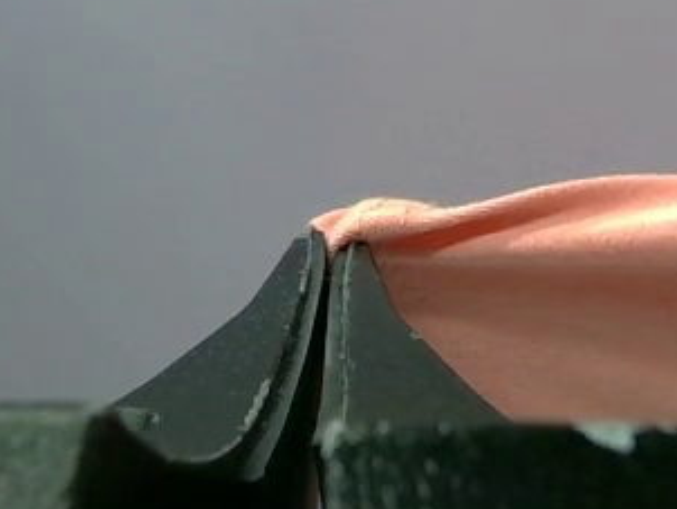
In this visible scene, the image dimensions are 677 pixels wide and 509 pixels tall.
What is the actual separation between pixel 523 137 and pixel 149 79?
24.4 cm

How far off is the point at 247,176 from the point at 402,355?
0.497 meters

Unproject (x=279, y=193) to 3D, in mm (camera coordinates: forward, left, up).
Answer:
(586, 39, 41)

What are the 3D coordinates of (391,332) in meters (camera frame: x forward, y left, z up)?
(0.101, -0.006, -0.009)

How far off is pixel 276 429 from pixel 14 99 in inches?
21.52

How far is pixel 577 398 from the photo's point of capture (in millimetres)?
154

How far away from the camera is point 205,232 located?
60.0 centimetres

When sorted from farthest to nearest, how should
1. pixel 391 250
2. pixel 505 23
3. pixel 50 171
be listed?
pixel 50 171 > pixel 505 23 > pixel 391 250

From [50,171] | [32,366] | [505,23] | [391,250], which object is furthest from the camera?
[32,366]

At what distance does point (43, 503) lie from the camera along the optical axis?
0.033m

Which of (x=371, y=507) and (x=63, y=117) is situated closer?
(x=371, y=507)

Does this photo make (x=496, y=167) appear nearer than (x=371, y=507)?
No

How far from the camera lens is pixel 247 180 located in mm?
583

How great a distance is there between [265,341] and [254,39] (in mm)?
473

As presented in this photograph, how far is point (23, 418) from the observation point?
0.114ft

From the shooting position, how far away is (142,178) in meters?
0.587

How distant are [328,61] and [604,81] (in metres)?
0.176

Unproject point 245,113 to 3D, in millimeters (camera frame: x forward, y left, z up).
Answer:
(565, 60, 92)

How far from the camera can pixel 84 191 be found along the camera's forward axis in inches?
23.35

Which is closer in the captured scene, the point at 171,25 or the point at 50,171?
the point at 171,25

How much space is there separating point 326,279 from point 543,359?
4.7 cm

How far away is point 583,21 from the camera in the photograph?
0.529m

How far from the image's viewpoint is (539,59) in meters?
0.541
